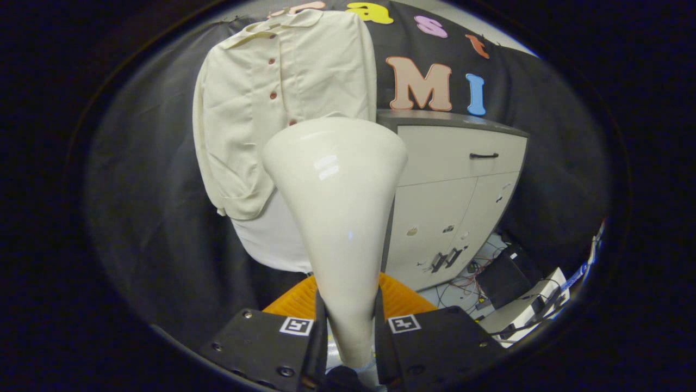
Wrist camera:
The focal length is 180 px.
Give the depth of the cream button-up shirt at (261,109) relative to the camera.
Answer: Maybe 25.7 cm.
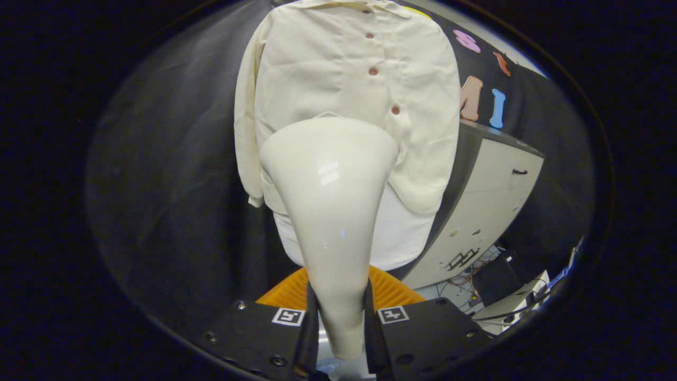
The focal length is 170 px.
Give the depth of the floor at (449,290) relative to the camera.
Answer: Maybe 88.2 cm.
